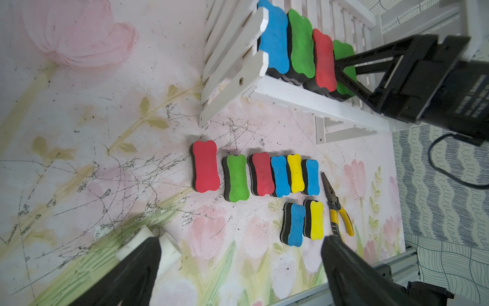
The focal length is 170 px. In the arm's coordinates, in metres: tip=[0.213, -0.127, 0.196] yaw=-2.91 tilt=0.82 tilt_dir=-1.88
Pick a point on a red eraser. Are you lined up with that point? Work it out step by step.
Red eraser: pixel (206, 182)
Where the gripper would land if lowered vertically: (182, 211)
Error right in the image: about 0.027 m
Error up in the image: about 0.038 m
Image right, in the arm's axes = (cos(yaw), sin(yaw)) = (cos(-2.91), sin(-2.91)) = (-0.973, -0.230)
Image up, in the arm's axes = (-sin(yaw), cos(yaw)) = (0.230, -0.973)
Move = error right * image right + error up * image up = 0.027 * (-0.973, -0.230) + 0.038 * (0.230, -0.973) = (-0.018, -0.043) m
Goal = tip + move = (0.213, -0.127) + (-0.018, -0.043) = (0.195, -0.170) m
Length of the move = sqrt((-0.018)^2 + (-0.043)^2) = 0.047 m
Lined up (within 0.02 m)? 0.047 >= 0.02, so no
